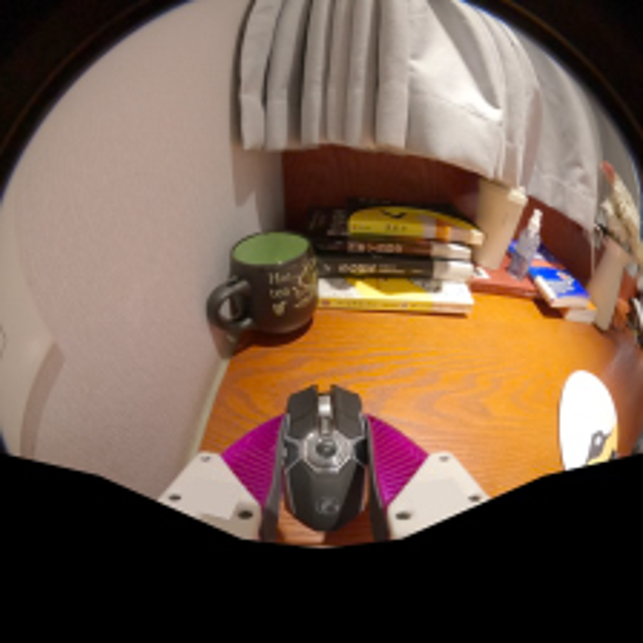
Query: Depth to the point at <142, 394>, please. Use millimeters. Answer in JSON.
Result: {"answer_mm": 125}
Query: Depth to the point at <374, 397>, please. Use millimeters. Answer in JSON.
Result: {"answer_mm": 225}
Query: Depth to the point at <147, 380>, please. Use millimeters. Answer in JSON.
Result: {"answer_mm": 132}
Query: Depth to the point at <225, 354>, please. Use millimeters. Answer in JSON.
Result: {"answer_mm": 255}
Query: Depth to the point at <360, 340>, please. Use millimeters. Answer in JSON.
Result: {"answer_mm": 280}
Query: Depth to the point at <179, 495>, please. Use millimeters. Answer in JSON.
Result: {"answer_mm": 63}
